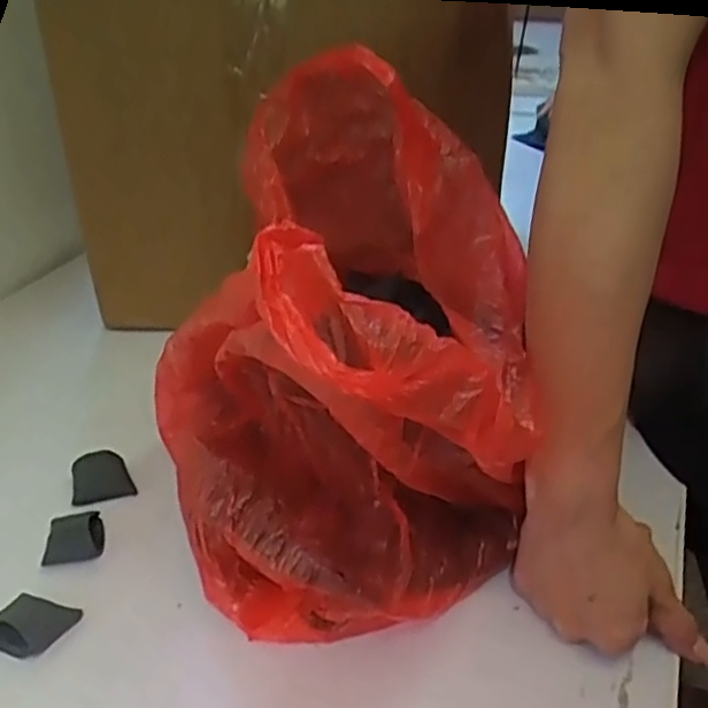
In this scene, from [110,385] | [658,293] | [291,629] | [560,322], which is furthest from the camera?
[110,385]

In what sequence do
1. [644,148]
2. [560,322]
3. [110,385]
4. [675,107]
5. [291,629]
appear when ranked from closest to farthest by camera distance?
[675,107]
[644,148]
[560,322]
[291,629]
[110,385]

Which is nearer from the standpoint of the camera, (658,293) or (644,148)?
(644,148)

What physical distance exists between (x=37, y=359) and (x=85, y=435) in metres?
0.169

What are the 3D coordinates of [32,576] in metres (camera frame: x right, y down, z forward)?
(-0.205, 0.142, 0.478)

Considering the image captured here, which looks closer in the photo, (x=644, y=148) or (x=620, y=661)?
(x=644, y=148)

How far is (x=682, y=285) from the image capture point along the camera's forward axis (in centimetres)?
48.3

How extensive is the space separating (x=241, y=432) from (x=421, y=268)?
160 mm

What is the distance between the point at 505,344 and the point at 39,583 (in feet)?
1.069

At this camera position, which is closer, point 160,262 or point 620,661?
point 620,661

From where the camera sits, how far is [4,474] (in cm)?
56.6

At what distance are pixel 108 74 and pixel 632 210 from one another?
1.445ft

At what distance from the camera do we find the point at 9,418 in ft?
2.061

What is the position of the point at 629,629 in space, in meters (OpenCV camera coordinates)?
(0.154, 0.154, 0.418)

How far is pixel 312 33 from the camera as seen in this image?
2.414ft

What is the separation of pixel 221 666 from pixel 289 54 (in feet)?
1.448

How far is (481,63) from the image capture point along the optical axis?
2.071 feet

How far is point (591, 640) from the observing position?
42.7 centimetres

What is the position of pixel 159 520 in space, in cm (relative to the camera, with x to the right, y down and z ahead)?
(-13.4, 11.4, 51.5)

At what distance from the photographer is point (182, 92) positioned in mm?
620

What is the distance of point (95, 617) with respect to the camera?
455 mm

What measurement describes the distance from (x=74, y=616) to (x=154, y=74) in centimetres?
42.2

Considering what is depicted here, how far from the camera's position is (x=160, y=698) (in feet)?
1.347
